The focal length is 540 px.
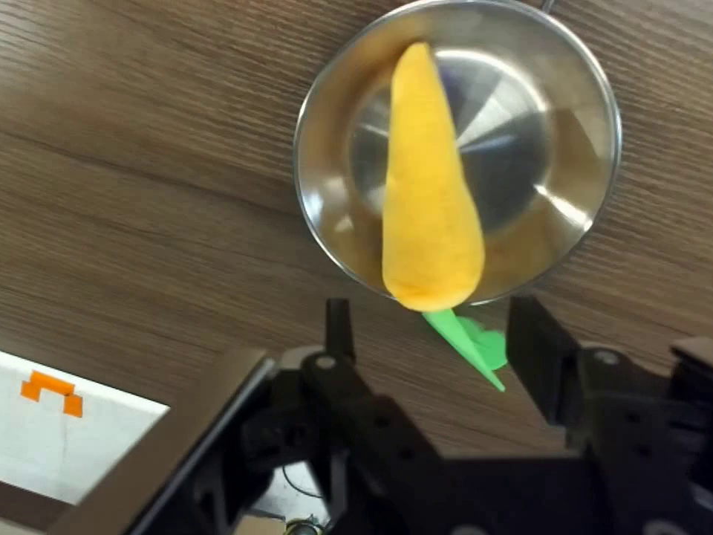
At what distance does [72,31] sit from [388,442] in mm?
260

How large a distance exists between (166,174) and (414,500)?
24.9 centimetres

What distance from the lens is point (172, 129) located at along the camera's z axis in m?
0.27

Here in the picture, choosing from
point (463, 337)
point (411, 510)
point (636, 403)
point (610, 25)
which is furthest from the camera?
point (463, 337)

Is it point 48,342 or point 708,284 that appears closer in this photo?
point 708,284

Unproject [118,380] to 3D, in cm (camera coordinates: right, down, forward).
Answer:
(-15.7, 7.5, 35.5)

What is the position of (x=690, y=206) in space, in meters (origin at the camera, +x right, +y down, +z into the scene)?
(0.158, -0.029, 0.263)

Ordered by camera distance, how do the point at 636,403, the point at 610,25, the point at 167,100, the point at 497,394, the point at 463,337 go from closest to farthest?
the point at 636,403
the point at 610,25
the point at 167,100
the point at 463,337
the point at 497,394

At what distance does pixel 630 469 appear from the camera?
0.08m

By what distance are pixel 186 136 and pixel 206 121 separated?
0.045 feet

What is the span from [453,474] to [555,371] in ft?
0.21

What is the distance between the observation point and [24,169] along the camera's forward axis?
29.3 cm

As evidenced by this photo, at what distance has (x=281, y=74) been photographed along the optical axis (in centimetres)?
25.5

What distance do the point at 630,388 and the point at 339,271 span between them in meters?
0.20

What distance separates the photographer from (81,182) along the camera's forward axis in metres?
0.29

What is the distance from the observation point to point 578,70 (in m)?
0.22

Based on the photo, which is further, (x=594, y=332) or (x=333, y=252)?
(x=594, y=332)

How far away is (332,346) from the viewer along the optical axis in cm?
13.1

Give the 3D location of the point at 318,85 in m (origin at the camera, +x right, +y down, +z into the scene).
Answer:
(-0.016, -0.078, 0.234)

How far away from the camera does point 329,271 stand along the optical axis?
30.0cm

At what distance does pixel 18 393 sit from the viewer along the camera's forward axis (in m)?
0.37

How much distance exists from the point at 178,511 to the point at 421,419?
0.27 m

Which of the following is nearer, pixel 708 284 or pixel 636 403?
pixel 636 403
